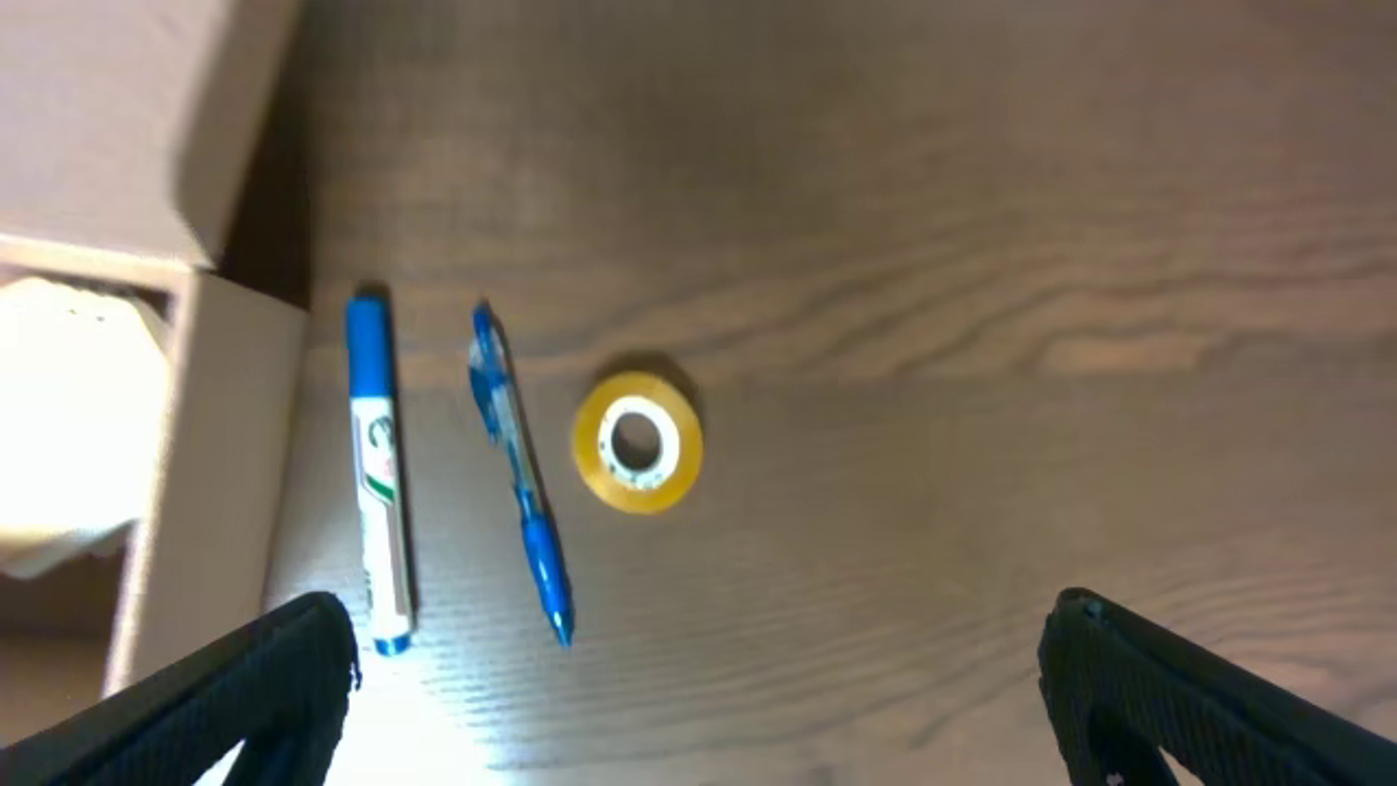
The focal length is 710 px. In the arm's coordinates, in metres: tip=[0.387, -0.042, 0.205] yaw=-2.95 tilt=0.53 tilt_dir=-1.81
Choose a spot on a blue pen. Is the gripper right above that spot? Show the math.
Blue pen: pixel (492, 383)
Spot straight below the gripper: (575, 496)
Offset right in the picture ≈ -0.035 m
Offset up in the picture ≈ 0.046 m
Picture right, in the arm's axes = (cos(yaw), sin(yaw)) = (cos(-2.95), sin(-2.95)) = (-0.982, -0.190)
Picture up, in the arm's axes = (-sin(yaw), cos(yaw)) = (0.190, -0.982)
Move = offset right × picture right + offset up × picture up = -0.035 × (-0.982, -0.190) + 0.046 × (0.190, -0.982) = (0.043, -0.039) m
Goal = tip + move = (0.387, -0.042) + (0.043, -0.039) = (0.430, -0.081) m
Distance to move = √(0.043² + (-0.039)²) = 0.058 m
Lined up (within 0.02 m)? 0.058 ≥ 0.02, so no
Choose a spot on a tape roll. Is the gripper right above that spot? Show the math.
Tape roll: pixel (638, 490)
Spot straight below the gripper: (575, 496)
Offset right in the picture ≈ 0.024 m
Offset up in the picture ≈ 0.003 m
Picture right, in the arm's axes = (cos(yaw), sin(yaw)) = (cos(-2.95), sin(-2.95)) = (-0.982, -0.190)
Picture up, in the arm's axes = (-sin(yaw), cos(yaw)) = (0.190, -0.982)
Move = offset right × picture right + offset up × picture up = 0.024 × (-0.982, -0.190) + 0.003 × (0.190, -0.982) = (-0.023, -0.008) m
Goal = tip + move = (0.387, -0.042) + (-0.023, -0.008) = (0.364, -0.050) m
Distance to move = √((-0.023)² + (-0.008)²) = 0.024 m
Lined up (within 0.02 m)? 0.024 ≥ 0.02, so no
